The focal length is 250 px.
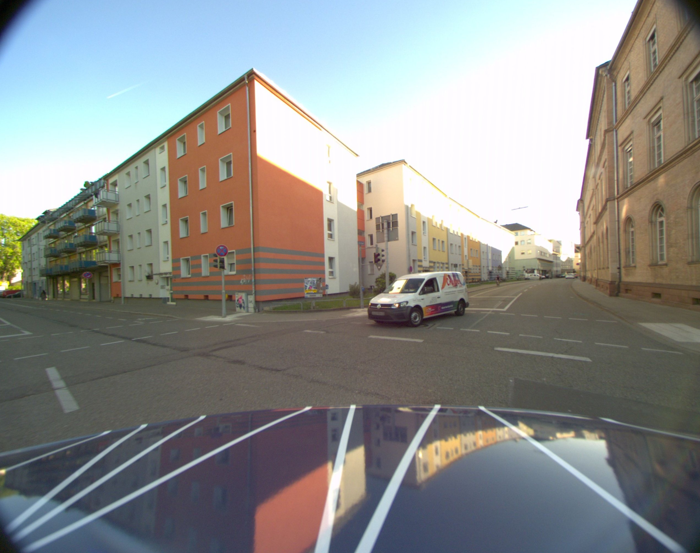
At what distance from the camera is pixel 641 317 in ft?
28.2

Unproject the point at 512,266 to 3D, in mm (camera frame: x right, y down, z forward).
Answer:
(40985, -2460, 62490)

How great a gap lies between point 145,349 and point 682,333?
14.8 m

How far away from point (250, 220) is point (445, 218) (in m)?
26.5

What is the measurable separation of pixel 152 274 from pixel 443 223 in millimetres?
31077

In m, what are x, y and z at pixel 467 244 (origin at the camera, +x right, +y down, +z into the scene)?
(18.68, -5.09, 39.47)

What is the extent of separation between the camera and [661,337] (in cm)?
647

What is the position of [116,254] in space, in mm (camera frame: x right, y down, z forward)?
(-21315, -1966, 23252)

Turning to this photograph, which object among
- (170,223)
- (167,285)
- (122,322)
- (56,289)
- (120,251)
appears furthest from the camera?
(56,289)

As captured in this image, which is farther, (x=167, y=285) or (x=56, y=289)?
(x=56, y=289)

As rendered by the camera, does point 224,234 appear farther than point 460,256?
No

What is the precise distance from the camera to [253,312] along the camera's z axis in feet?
43.6

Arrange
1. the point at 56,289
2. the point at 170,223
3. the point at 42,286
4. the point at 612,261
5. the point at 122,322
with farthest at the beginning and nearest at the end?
the point at 42,286
the point at 56,289
the point at 170,223
the point at 612,261
the point at 122,322

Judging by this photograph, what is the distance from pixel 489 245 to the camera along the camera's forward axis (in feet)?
161

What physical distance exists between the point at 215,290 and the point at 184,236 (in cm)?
561

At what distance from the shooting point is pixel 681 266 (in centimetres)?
951

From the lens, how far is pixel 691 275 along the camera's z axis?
8985 millimetres

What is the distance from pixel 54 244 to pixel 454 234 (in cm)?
6101

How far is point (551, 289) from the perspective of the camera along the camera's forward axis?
980 inches

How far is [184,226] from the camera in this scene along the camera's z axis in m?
17.7

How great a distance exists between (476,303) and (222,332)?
44.0 feet

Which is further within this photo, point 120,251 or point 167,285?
point 120,251

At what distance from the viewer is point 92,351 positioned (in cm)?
697
